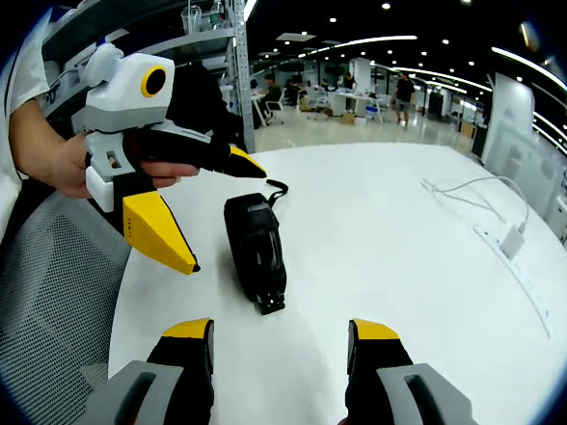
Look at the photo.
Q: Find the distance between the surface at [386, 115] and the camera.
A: 156.6 inches
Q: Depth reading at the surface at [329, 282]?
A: 8.1 inches
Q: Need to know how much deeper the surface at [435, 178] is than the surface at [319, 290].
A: 8.2 inches
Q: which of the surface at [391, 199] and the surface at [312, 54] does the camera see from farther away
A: the surface at [312, 54]
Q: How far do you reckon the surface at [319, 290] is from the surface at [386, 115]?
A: 199.3 inches
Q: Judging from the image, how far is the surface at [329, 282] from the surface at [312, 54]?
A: 233.9 inches
